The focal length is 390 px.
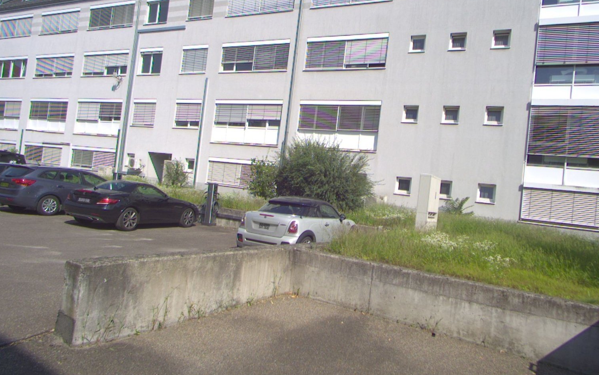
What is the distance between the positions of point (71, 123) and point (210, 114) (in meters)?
11.7

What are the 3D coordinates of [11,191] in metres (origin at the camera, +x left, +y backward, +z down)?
(8.26, -11.73, 0.09)

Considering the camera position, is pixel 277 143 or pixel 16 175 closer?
pixel 16 175

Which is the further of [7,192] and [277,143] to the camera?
[277,143]

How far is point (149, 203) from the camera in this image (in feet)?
37.2

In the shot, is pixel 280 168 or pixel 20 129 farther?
pixel 20 129

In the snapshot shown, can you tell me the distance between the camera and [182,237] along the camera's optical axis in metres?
10.5

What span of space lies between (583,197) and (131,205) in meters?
15.3

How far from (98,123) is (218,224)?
16.4m

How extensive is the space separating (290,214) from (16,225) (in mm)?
6769

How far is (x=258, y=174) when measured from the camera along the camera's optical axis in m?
17.9

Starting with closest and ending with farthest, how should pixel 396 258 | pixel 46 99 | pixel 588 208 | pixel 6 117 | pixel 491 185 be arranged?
pixel 396 258, pixel 588 208, pixel 491 185, pixel 46 99, pixel 6 117

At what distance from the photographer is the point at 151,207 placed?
11.5 metres

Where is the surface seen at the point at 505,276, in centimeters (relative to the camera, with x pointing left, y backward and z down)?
(-262, -490, 110)

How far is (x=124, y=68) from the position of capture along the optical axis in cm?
3066

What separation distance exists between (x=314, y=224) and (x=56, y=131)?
26.2 m

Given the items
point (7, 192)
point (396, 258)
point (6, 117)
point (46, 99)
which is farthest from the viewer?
point (6, 117)

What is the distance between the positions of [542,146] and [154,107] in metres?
20.6

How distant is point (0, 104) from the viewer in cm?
3296

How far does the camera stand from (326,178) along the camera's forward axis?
13.2m

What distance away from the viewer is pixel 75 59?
27.5 meters

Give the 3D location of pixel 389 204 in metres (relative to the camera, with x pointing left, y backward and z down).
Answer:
(-3.54, -15.37, 0.65)

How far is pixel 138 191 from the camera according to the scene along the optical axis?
1129 centimetres
